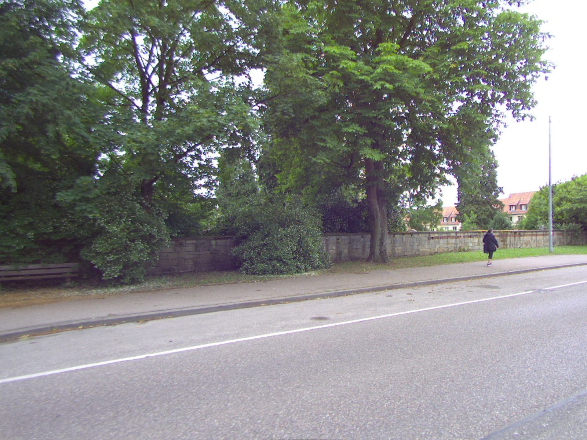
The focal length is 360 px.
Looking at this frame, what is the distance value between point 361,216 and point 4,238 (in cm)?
1470

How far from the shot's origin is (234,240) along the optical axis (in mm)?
14828

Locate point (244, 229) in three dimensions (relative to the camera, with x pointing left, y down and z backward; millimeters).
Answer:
(1870, 353, -13767)

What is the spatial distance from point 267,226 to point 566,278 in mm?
9962

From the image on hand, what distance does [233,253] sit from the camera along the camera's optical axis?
13.8m

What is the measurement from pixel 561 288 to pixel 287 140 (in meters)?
9.50

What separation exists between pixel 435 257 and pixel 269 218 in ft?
28.1

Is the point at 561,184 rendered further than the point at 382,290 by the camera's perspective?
Yes

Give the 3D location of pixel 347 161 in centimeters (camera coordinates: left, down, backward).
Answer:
(-324, -334, -2139)

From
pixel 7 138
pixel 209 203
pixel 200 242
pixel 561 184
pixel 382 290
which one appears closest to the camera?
pixel 382 290

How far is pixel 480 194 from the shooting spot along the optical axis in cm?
5743

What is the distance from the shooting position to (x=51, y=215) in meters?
10.6

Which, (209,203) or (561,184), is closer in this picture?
(209,203)

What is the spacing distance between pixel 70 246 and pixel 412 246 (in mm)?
15952

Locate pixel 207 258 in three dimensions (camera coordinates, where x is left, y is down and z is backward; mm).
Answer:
(3359, 1466, -14279)

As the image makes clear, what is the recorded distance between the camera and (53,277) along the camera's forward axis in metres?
10.9

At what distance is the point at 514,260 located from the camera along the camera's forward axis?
16140 mm

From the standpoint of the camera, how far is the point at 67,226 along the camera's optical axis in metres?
10.3

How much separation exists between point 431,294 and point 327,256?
592cm

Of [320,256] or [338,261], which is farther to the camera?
[338,261]

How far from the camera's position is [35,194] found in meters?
10.6

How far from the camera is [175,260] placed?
538 inches

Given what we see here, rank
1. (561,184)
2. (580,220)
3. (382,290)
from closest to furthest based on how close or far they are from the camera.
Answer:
(382,290) → (580,220) → (561,184)
